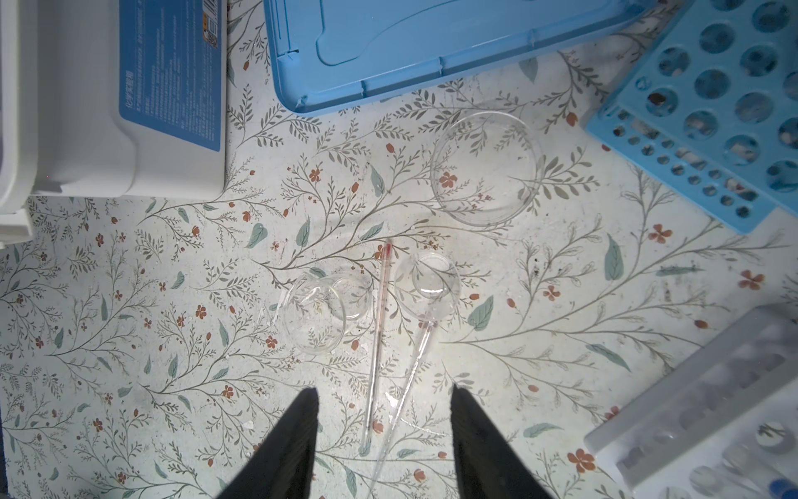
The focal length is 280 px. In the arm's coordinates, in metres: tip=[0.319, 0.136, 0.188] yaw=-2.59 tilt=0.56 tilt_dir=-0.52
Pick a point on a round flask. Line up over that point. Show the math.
Round flask: pixel (427, 287)
Spot straight below the gripper: (435, 302)
Offset right in the picture ≈ -0.008 m
Offset up in the picture ≈ 0.013 m
Picture right, in the arm's axes = (cos(yaw), sin(yaw)) = (cos(-2.59), sin(-2.59)) = (-0.852, -0.524)
Picture up, in the arm's axes = (-sin(yaw), cos(yaw)) = (0.524, -0.852)
Move = offset right * picture right + offset up * picture up = -0.008 * (-0.852, -0.524) + 0.013 * (0.524, -0.852) = (0.014, -0.007) m
Goal = tip + move = (0.319, 0.136) + (0.014, -0.007) = (0.333, 0.129) m
Distance to move = sqrt(0.014^2 + (-0.007)^2) = 0.016 m
Lined up already (within 0.02 m)? 0.016 < 0.02, so yes
